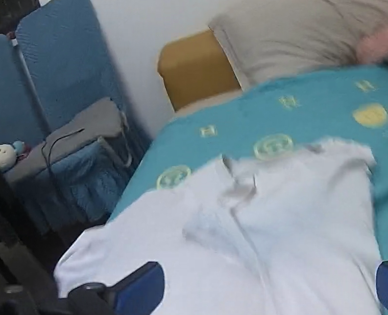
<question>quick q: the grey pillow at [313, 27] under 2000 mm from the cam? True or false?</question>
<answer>True</answer>
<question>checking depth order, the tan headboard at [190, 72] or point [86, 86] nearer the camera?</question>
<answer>The tan headboard at [190, 72]</answer>
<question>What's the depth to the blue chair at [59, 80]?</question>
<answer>Approx. 1360 mm</answer>
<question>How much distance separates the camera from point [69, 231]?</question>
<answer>Approx. 1208 mm</answer>
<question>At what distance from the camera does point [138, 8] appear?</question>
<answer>Approx. 1227 mm</answer>
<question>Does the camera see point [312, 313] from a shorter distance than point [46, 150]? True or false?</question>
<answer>True</answer>
